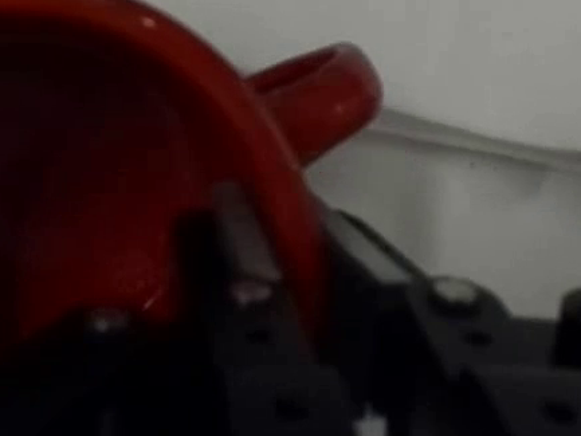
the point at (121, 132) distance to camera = 7.8 in.
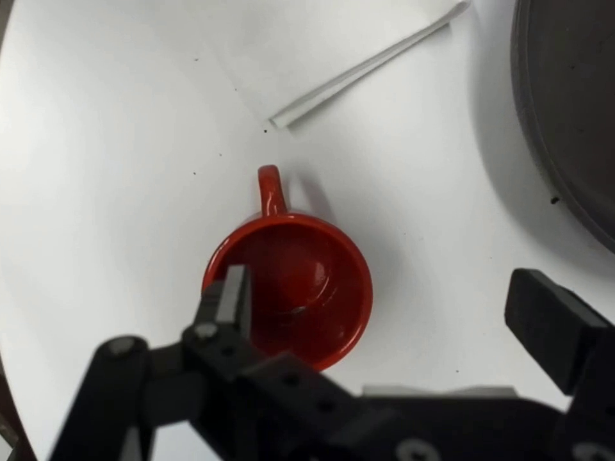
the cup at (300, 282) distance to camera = 12.2 in.
